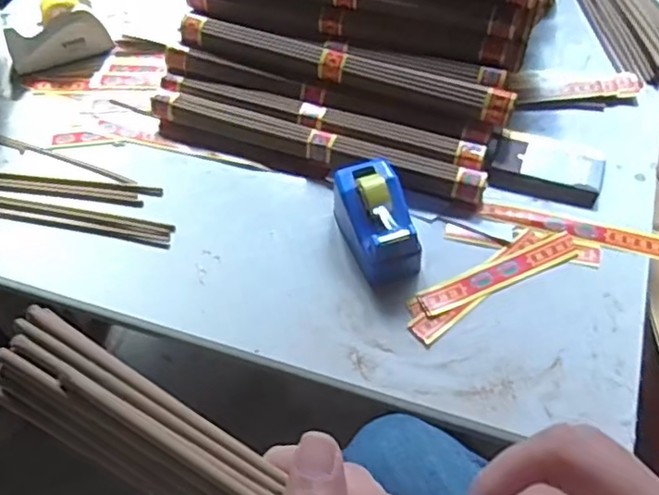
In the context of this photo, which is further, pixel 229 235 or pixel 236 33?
pixel 236 33

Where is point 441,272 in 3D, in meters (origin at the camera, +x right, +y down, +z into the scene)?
(0.098, 0.022, 0.550)

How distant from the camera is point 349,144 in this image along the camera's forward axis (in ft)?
2.01

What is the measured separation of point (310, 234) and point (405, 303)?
113 mm

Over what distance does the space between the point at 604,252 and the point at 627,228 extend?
1.36 inches

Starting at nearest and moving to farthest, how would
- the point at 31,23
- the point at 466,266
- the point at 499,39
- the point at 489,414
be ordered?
the point at 489,414 < the point at 466,266 < the point at 499,39 < the point at 31,23

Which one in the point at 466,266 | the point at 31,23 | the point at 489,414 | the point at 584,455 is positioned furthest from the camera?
the point at 31,23

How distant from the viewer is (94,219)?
23.73 inches

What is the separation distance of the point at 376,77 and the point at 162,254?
0.28m

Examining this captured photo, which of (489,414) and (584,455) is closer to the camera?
(584,455)

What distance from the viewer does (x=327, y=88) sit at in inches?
25.26

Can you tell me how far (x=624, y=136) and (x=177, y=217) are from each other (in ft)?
1.46

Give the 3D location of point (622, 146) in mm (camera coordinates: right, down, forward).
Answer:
(287, -98, 622)

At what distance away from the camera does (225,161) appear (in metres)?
0.63

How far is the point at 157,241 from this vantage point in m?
0.58

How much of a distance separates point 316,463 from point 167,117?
0.52 m

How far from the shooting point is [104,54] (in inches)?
29.22

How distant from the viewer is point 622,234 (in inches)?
22.10

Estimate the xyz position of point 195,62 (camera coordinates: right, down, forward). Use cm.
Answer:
(-14.3, -19.7, 67.3)

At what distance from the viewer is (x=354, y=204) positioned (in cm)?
54.1

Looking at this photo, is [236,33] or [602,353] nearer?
[602,353]

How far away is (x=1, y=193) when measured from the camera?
2.042ft

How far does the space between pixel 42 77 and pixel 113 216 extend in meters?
0.24
